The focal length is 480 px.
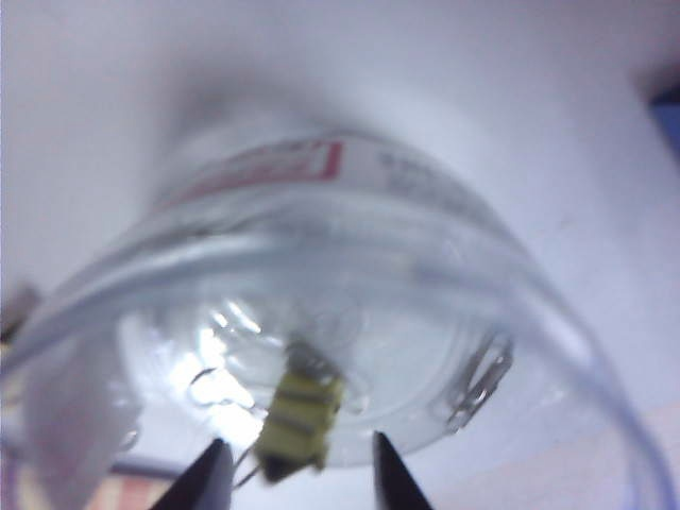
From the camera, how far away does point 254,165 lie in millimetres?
107

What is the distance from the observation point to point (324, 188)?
0.108 metres

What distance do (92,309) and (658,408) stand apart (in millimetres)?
153

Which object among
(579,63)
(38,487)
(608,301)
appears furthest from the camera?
(38,487)

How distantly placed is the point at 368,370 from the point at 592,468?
3.01 inches

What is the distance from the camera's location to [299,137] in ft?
0.347

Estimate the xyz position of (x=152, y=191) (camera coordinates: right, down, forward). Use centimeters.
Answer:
(-4.5, -1.5, 11.2)

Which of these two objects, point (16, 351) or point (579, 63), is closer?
point (579, 63)

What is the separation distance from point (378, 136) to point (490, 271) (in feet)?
0.137

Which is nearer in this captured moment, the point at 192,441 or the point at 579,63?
the point at 579,63

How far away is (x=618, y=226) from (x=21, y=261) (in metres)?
0.144

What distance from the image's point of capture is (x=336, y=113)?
10.4 centimetres

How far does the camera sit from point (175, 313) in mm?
120

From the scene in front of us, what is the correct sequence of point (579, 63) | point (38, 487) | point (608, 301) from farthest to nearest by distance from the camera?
point (38, 487) → point (608, 301) → point (579, 63)

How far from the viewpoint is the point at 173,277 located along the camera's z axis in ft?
0.380

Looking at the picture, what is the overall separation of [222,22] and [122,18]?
0.79 inches

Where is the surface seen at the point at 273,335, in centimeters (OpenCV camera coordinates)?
(-1.9, 2.0, 12.2)

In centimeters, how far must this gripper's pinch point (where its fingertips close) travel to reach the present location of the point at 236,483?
6.8

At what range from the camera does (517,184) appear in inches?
4.32

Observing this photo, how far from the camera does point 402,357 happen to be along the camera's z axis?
0.420ft

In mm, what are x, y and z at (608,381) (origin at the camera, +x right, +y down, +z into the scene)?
(70, 34, 132)

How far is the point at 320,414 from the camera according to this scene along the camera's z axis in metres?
0.111

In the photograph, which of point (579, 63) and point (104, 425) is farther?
point (104, 425)

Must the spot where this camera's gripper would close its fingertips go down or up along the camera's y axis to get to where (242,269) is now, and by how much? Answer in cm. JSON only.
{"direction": "up", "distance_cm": 3.5}

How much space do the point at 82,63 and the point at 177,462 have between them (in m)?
0.111

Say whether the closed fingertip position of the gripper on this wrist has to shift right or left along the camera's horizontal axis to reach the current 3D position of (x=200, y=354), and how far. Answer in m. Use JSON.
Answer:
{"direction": "left", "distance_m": 0.029}

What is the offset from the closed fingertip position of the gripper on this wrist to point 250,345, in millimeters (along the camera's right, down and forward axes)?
(-16, -15, 28)
